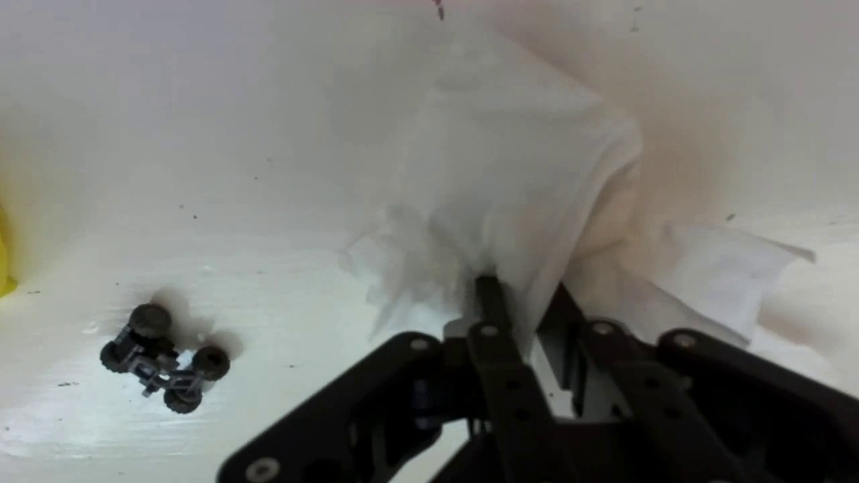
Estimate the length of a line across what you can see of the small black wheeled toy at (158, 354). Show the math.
Physical span ≈ 3.5 cm
Edges: (123, 328), (201, 386)
Apparent span = sqrt((201 - 123)^2 + (386 - 328)^2) = 97 px
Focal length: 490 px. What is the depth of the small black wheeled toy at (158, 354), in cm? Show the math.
Depth = focal length * physical span / apparent span = 490 * 3.5 / 97 = 17.7 cm
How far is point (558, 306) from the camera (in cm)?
14.9
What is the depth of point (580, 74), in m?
0.157
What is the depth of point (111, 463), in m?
0.206
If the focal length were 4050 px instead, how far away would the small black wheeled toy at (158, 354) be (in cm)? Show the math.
Depth = focal length * physical span / apparent span = 4050 * 3.5 / 97 = 146.1 cm
